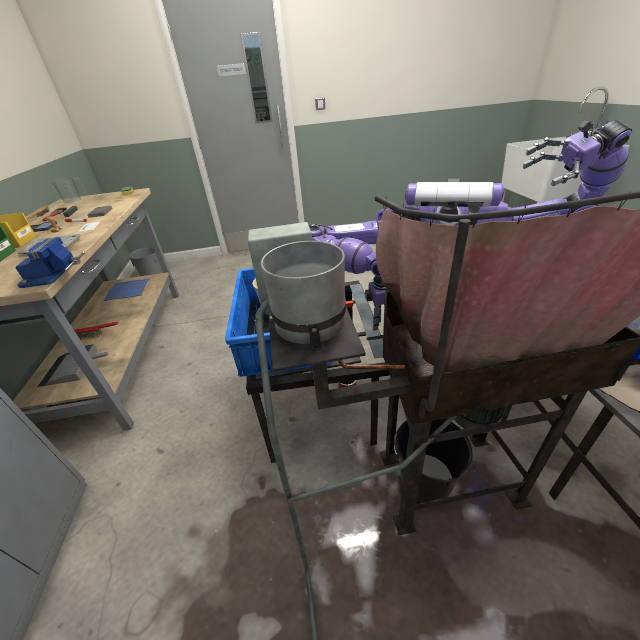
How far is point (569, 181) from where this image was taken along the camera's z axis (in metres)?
2.483

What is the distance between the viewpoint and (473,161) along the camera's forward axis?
3399mm

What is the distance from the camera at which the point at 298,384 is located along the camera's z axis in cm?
125.5

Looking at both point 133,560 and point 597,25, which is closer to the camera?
point 133,560

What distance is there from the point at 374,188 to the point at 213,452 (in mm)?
2868

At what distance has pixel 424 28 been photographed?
107.02 inches

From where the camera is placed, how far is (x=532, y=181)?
257.9 cm

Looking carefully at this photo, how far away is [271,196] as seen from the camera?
327.8 centimetres

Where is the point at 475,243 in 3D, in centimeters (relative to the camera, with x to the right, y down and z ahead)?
(24.2, -11.9, 52.0)

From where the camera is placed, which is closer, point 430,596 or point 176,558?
point 430,596

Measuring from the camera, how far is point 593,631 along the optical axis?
1.016 metres

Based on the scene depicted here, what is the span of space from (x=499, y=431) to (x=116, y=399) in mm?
1882

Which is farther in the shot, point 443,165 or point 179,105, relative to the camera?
point 443,165

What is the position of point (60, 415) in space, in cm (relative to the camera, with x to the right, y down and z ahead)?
(-128.4, 47.2, 164.9)

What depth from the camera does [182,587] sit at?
1.190 m

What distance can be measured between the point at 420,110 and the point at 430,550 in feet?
11.016

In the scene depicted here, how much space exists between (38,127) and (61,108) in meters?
0.453

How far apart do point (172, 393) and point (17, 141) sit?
1857 mm

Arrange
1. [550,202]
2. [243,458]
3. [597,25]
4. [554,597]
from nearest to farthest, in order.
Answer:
[554,597] < [550,202] < [243,458] < [597,25]

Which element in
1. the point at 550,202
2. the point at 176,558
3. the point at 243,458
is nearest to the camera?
the point at 176,558

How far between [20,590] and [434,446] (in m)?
1.582

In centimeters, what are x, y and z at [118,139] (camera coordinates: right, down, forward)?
(-170.0, -152.3, 281.3)

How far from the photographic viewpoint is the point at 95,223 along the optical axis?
1.826 m
